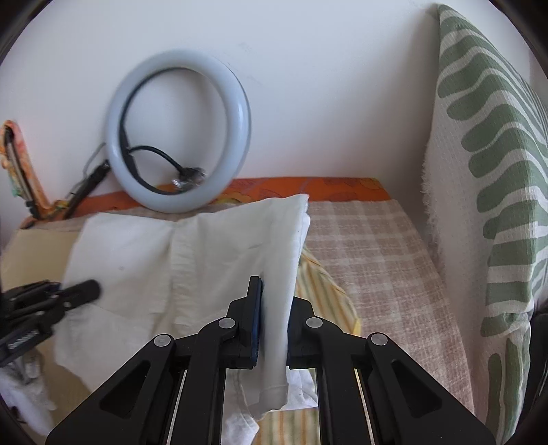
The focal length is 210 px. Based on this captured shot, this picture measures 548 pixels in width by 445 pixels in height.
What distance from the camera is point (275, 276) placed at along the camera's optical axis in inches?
4.28

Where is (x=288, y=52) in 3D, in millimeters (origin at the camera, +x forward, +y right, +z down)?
(223, 26, -248)

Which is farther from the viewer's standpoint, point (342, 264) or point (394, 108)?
point (394, 108)

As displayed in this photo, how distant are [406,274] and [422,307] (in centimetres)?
4.6

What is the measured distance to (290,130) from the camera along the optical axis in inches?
12.36

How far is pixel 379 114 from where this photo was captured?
0.928ft

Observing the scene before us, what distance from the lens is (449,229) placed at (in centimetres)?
22.7

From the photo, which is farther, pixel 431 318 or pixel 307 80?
pixel 307 80

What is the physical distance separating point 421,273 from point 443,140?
0.672ft

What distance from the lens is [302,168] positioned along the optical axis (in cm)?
36.2

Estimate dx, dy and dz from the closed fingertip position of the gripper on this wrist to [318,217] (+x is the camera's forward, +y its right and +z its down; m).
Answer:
(0.150, 0.062, -0.049)

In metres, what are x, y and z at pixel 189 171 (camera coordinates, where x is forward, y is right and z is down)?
(0.326, -0.136, -0.092)

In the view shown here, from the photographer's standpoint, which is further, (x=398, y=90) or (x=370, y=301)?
(x=398, y=90)

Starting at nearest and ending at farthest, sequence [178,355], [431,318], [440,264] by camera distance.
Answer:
[178,355] → [431,318] → [440,264]

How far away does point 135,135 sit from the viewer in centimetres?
28.4

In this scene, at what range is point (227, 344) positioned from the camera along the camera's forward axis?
0.070m

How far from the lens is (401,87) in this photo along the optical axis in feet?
0.794

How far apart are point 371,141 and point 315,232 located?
20.7 cm

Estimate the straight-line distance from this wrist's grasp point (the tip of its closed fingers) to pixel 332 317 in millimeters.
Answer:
84

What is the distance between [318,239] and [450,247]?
8.18 inches

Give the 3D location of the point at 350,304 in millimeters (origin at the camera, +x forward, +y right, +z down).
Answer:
(182, 76, 74)

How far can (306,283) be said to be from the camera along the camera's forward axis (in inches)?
7.91

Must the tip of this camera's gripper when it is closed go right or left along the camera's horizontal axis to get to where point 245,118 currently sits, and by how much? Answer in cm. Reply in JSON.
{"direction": "left", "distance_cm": 3.3}

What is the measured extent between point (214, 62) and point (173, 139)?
0.152m

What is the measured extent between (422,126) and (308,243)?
31.6 cm

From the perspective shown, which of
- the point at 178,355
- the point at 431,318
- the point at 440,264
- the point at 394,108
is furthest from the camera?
the point at 394,108

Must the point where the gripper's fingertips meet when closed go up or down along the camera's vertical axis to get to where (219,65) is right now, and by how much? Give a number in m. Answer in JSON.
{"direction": "up", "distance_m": 0.240}
